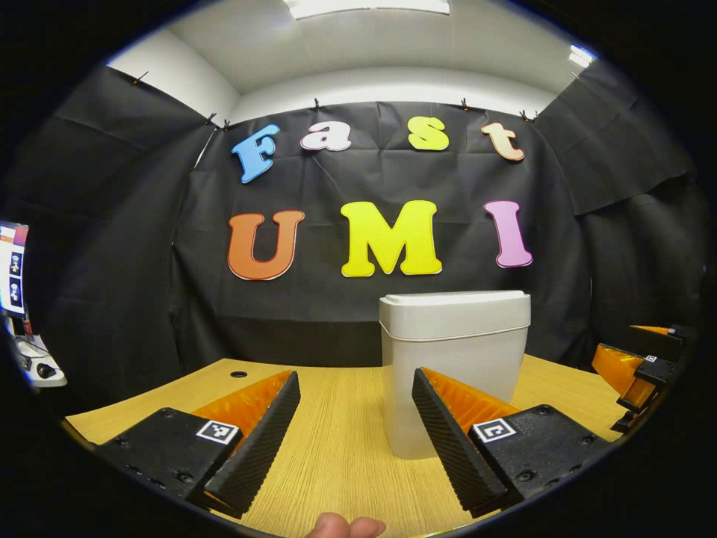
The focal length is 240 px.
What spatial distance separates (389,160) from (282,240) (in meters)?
0.55

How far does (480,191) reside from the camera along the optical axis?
848mm

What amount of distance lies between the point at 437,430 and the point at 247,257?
84.3 cm

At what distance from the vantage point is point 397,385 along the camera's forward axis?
0.25 meters

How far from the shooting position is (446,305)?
23.9cm

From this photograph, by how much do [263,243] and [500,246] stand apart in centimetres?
88.2

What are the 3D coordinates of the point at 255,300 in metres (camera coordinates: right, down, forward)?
(-0.352, 0.122, 0.758)

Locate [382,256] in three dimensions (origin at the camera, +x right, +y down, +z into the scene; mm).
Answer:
(83, -48, 806)

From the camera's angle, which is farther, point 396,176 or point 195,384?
point 396,176

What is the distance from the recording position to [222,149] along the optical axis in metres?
0.86

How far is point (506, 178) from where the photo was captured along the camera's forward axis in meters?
0.82

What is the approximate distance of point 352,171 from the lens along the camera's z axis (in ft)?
2.80

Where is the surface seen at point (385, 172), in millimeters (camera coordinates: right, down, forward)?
(106, -427, 861)

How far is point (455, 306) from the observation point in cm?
23.9

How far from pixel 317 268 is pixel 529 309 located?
0.66 m

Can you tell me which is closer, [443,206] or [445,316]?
[445,316]

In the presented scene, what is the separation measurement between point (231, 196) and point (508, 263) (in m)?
1.13

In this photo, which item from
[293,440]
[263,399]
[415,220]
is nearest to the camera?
[263,399]

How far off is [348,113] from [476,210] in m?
0.77

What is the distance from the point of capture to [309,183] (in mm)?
849

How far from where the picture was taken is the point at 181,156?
726 mm

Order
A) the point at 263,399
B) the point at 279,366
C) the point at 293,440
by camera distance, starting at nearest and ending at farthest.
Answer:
the point at 263,399
the point at 293,440
the point at 279,366

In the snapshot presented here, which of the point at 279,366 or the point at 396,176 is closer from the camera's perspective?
the point at 279,366
